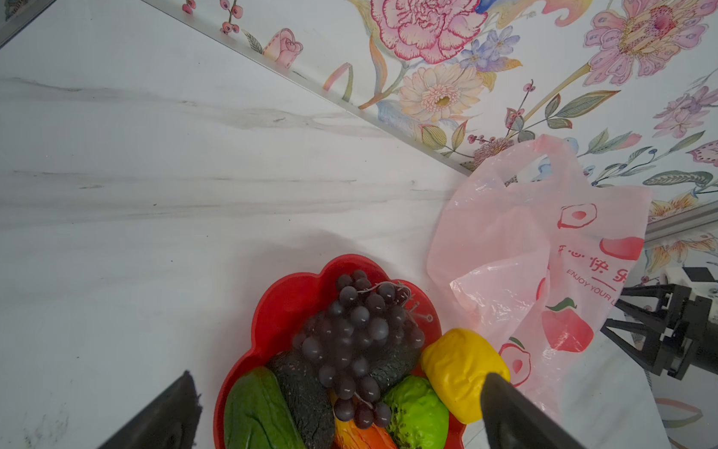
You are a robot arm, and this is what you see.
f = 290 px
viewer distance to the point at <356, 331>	26.1 cm.
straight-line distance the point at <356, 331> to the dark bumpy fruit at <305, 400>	6.7 cm.
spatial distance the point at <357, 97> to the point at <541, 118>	33.6 cm.
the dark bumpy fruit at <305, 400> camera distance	22.8 cm.
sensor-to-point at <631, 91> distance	49.8 cm.
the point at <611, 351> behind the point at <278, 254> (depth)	27.5 cm.
